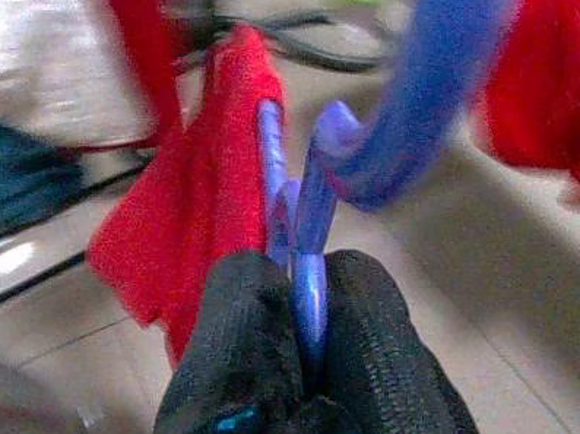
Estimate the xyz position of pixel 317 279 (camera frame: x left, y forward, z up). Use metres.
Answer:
(-0.004, 0.079, -0.008)

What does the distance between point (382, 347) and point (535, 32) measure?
38.9 cm

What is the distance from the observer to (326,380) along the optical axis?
6.9cm

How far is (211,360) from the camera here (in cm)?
6.5

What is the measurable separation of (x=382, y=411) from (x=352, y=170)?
0.97 inches

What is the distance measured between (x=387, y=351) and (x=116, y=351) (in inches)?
37.35

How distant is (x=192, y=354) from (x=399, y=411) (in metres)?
0.024

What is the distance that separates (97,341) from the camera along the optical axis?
0.955m

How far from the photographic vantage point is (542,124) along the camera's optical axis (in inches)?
16.72

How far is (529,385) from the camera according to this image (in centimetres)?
98.1

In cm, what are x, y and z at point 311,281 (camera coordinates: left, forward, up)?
(-0.3, 7.9, -0.9)

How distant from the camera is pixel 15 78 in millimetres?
728

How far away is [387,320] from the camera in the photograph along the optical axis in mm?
71

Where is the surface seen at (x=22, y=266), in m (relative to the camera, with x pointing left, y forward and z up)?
(0.501, 1.066, -0.093)

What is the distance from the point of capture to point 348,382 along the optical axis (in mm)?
65

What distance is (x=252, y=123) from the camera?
15.4cm
